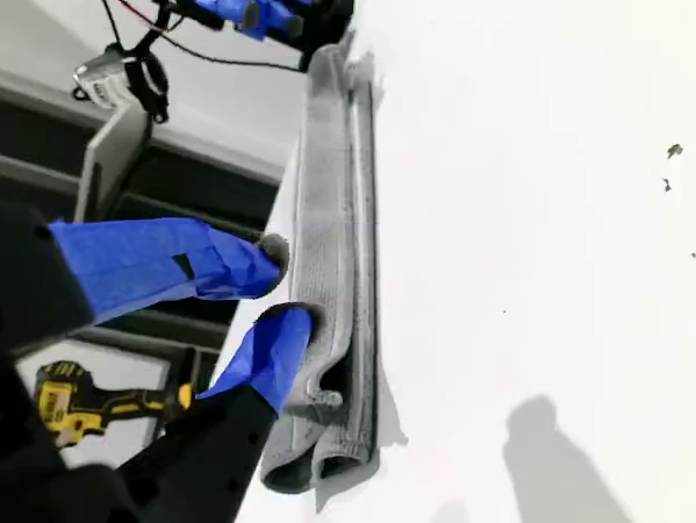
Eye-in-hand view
How much further from the camera does the point at 92,12 appear to be than the point at 521,501?
Answer:
My estimate is 1.219 meters.
The point at 632,429 nearer to the lens than the point at 552,363? Write 1 for yes and 0 for no.
Answer:
1
How far are the point at 617,253 and the point at 552,363 from each other?
Answer:
Roughly 0.035 meters.
Let me know whether the point at 517,163 is farther from the camera than 0.09 meters. Write 1 for yes and 0 for no.
Answer:
1
How far off is the point at 521,501 from the point at 517,163?
Answer:
approx 0.113 meters
I want to know how far the point at 617,253 is from the camera.
Answer:
0.136 meters from the camera.
From the camera, how far is the point at 672,167?
Answer:
Approximately 0.128 meters.
Between the point at 92,12 and the point at 672,167, what's the distance?
Answer:
It comes to 1.570 meters.
